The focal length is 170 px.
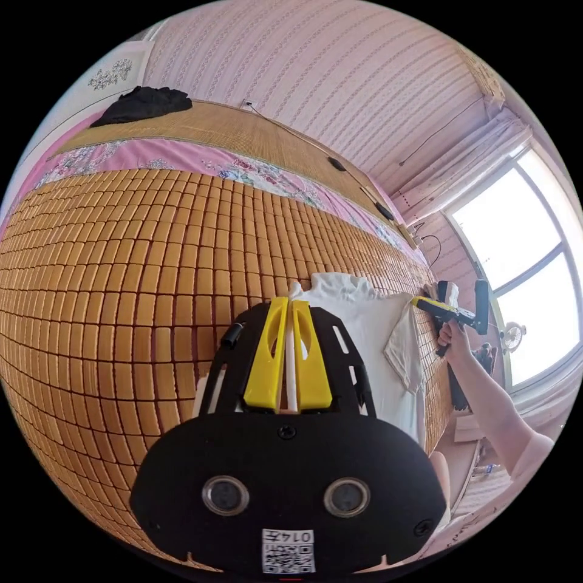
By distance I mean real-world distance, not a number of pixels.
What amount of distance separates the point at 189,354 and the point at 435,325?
921 mm

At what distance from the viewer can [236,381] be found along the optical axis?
0.210 ft

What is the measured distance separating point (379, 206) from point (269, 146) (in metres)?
0.69

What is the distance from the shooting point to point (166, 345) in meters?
0.15

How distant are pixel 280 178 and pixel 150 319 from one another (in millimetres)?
487

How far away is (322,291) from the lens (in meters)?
0.32

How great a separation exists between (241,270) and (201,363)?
0.14 meters

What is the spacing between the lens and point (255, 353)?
78 mm

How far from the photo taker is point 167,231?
204mm

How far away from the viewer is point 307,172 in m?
0.56

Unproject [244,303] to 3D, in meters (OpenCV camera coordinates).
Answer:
(-0.069, 0.009, 0.229)

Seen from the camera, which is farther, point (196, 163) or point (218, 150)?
point (218, 150)

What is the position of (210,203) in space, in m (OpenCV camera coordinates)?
(-0.155, -0.171, 0.266)

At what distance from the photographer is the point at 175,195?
23.1 centimetres

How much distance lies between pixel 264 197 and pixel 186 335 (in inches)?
13.15

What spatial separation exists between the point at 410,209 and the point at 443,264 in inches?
25.72

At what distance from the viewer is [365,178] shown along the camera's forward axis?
3.765 ft

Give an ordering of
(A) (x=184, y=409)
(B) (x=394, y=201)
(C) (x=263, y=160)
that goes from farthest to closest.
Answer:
(B) (x=394, y=201) → (C) (x=263, y=160) → (A) (x=184, y=409)

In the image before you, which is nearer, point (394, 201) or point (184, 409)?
point (184, 409)

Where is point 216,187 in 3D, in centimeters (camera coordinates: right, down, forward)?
(-16.1, -22.6, 29.0)

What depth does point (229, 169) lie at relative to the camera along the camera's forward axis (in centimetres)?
34.0

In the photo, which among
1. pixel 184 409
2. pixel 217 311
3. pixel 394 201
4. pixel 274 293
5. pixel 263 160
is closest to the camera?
pixel 184 409
